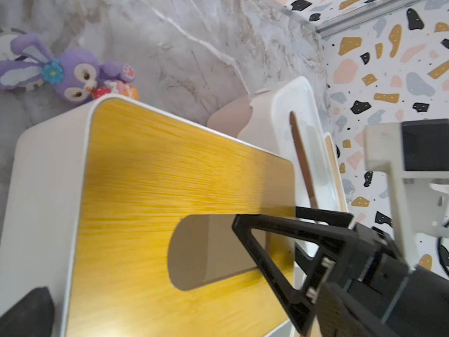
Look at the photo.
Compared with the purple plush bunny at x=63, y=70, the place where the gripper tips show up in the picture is lower.
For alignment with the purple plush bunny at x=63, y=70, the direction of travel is left.
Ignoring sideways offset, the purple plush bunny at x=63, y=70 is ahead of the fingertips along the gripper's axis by 12.0 centimeters.
